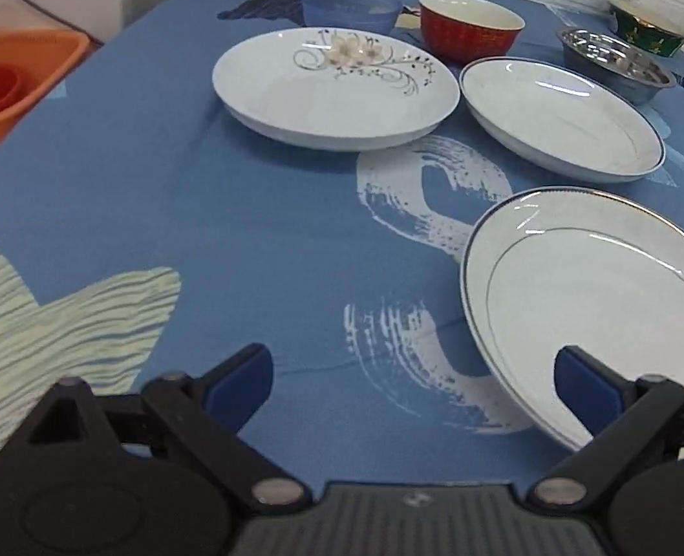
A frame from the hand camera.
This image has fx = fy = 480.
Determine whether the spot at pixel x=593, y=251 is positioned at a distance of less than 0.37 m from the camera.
Yes

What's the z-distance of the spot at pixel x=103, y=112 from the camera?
~328 mm

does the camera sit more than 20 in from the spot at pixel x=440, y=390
No

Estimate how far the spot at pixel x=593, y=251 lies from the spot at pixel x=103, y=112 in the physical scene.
~360 mm

